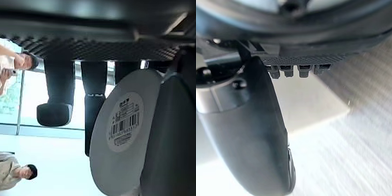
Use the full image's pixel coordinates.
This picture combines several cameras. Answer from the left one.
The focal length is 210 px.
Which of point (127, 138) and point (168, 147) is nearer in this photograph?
point (168, 147)

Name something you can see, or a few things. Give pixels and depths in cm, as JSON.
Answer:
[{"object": "white sticker", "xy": [124, 126], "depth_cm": 9.7}]

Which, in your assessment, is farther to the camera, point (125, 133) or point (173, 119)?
point (125, 133)

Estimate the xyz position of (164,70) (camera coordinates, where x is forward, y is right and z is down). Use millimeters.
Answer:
(121, 39, -16)

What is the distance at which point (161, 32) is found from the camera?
54mm

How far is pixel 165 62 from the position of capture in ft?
0.380

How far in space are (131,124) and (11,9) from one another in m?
0.063

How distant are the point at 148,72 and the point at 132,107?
0.059ft

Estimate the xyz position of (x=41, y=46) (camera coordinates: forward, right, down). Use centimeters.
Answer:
(8.2, -2.1, -1.9)

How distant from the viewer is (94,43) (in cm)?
7.1

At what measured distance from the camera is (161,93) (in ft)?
0.190

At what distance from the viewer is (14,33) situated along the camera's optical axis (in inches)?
2.33

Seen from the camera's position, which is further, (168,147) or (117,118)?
(117,118)

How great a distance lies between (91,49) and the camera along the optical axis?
0.262 ft

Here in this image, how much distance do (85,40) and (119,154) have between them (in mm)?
52

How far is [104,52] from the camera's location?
0.272ft

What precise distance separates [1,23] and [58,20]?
14mm

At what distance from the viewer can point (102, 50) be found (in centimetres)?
8.1
